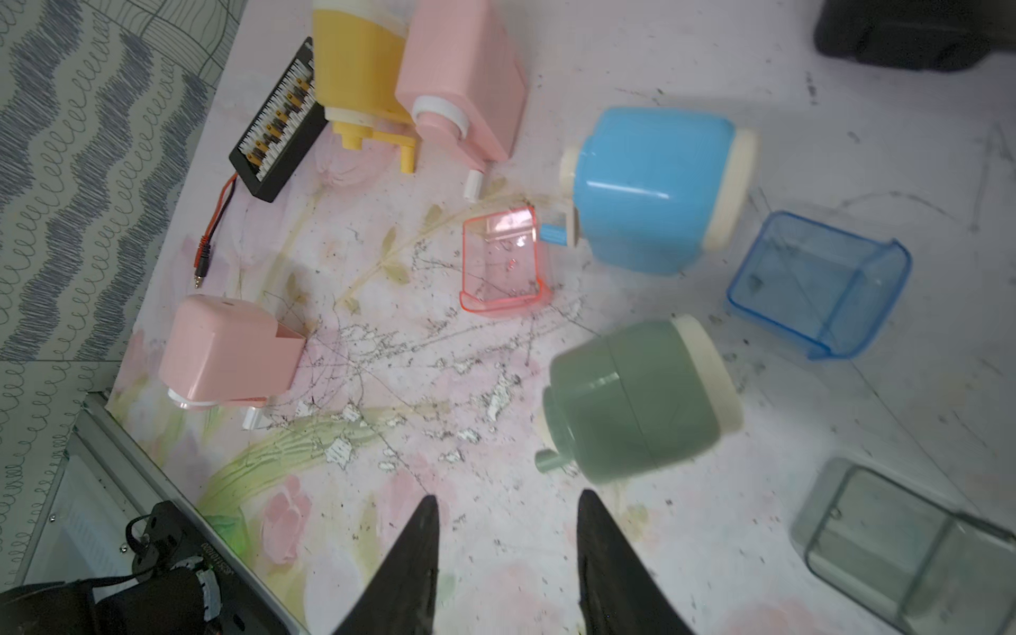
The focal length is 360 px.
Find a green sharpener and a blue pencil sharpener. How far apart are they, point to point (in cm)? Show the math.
Green sharpener: at (632, 395), depth ~ 13.6 cm
Blue pencil sharpener: at (655, 187), depth ~ 14.7 cm
Gap in the image plane ~ 7.9 cm
Depth gap = 14.7 - 13.6 = 1.1 cm
Distance = sqrt(gap in the image plane**2 + depth gap**2) = sqrt(7.9**2 + 1.1**2) = 8.0 cm
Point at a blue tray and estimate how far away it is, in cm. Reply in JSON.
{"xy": [819, 281], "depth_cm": 18.9}
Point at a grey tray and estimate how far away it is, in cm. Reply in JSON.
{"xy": [901, 545], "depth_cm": 16.5}
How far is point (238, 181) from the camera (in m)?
0.387
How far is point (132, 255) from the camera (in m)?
0.438
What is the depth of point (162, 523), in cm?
34.1
